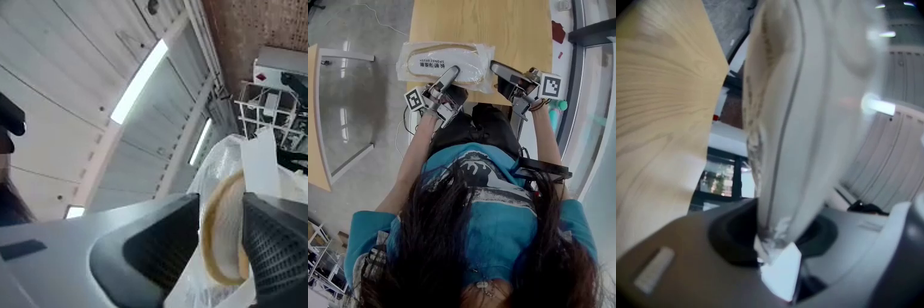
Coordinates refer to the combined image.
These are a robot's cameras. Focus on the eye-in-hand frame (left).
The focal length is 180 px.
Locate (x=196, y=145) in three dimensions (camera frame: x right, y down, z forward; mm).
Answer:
(970, -190, 4205)

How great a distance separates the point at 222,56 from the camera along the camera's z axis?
3307 mm

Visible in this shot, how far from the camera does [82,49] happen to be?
5.799 ft

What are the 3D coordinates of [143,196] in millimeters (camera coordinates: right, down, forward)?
(-209, 817, 3718)

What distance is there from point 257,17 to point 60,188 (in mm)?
3595

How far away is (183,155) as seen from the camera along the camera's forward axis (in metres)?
4.161

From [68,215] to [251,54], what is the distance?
149.22 inches

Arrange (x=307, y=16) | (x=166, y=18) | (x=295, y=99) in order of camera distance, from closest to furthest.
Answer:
(x=307, y=16) < (x=166, y=18) < (x=295, y=99)

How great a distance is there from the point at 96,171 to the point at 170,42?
6.815ft

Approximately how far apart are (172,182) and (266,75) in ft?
9.603

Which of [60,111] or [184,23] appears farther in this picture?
[184,23]

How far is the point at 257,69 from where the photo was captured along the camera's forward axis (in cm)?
237.5

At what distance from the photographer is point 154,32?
2.353 metres

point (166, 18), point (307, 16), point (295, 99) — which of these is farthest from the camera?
point (295, 99)

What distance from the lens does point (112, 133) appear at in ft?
7.807

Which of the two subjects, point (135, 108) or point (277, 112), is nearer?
point (135, 108)

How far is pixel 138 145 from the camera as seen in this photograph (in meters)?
3.122

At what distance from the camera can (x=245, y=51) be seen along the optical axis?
109.73 inches

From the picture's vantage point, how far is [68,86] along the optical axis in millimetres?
1852

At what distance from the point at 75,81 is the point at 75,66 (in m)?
0.162

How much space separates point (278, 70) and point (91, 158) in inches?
117.51

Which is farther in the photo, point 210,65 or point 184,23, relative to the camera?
point 210,65

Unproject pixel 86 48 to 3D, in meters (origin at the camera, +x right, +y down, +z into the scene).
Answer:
(-0.790, -1.059, 1.793)
